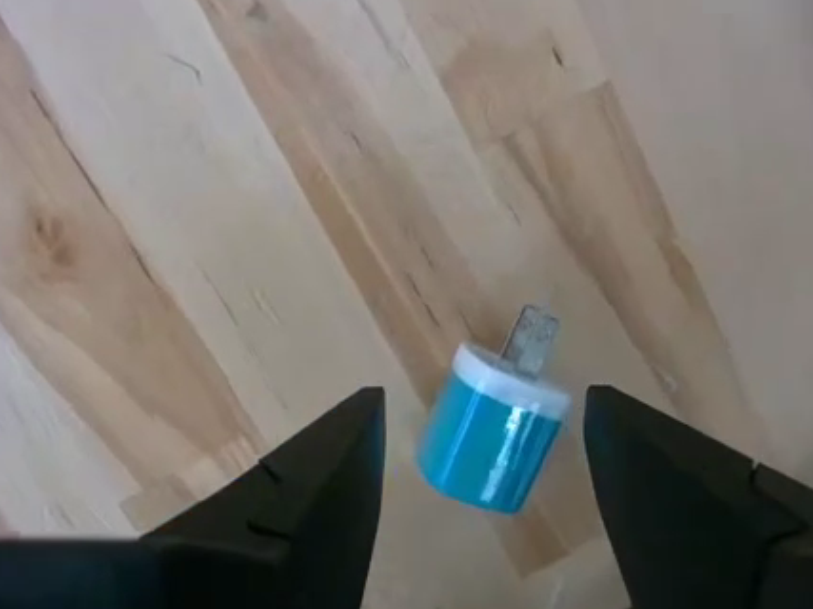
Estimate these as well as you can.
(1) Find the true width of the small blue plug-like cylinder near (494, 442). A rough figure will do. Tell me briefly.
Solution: Somewhere near 3 centimetres.
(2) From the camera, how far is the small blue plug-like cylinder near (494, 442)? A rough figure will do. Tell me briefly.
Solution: 15 centimetres or so.
